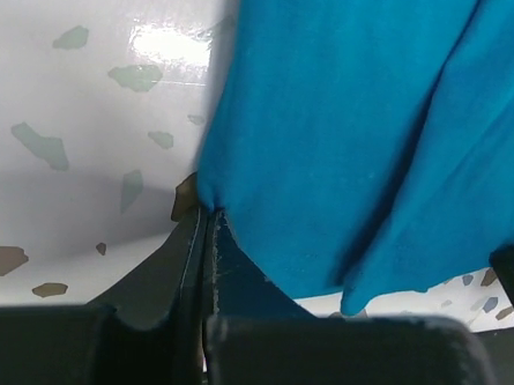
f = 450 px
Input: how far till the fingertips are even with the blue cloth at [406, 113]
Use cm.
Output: 3.2
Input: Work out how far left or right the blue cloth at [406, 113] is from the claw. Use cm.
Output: right by 7.0
